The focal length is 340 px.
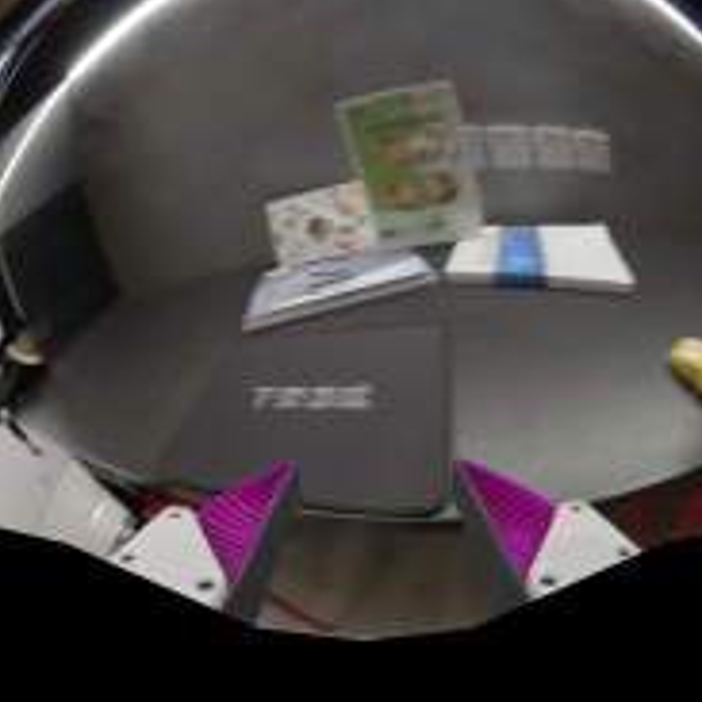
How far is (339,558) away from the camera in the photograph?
1.113m

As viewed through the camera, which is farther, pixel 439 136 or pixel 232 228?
pixel 232 228

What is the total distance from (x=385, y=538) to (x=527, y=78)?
58.12 inches

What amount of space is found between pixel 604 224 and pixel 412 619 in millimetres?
1296

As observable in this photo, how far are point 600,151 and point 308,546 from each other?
1.573 m

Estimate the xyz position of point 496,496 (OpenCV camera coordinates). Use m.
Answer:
(0.056, 0.057, 0.113)

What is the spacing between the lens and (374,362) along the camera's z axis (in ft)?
1.230

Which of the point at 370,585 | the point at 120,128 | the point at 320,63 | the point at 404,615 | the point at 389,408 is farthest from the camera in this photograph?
the point at 370,585

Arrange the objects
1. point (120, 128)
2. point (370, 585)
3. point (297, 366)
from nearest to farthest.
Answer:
point (297, 366) < point (120, 128) < point (370, 585)

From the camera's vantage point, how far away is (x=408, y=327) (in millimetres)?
417

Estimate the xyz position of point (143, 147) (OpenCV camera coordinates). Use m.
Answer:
(-0.566, -0.533, 0.637)

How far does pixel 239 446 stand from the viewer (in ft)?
1.023

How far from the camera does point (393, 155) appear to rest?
0.533 m

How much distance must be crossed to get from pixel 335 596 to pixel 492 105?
150.7 cm

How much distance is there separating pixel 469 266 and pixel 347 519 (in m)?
0.401

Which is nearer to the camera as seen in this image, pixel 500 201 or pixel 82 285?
pixel 500 201

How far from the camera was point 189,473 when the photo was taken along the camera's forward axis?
29.2 cm

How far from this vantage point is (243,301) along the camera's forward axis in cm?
62.1

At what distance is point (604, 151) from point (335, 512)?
815 millimetres

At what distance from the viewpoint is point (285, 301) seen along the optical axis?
542 millimetres

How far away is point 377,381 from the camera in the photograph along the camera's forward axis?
349 millimetres

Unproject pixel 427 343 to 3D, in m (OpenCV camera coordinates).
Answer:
(0.088, -0.009, 0.382)

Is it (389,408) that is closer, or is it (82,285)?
(389,408)
